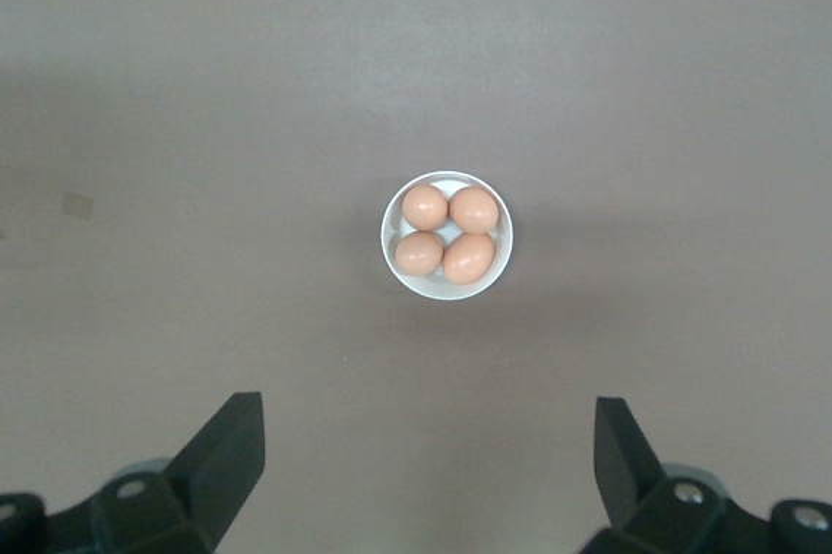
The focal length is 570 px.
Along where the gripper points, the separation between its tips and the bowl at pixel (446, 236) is 37.5 cm.
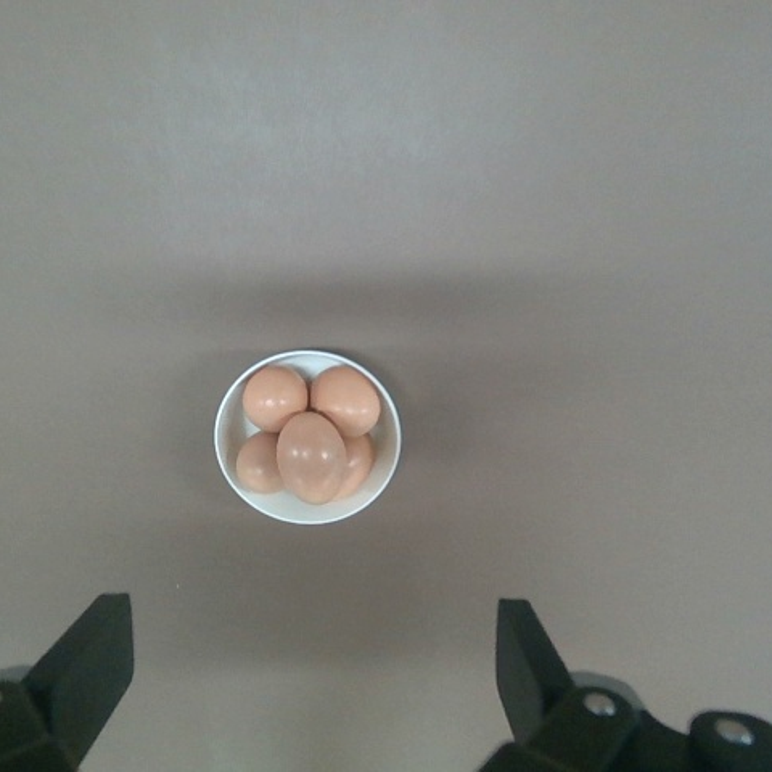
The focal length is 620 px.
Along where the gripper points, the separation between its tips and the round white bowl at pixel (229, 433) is 24.8 cm.
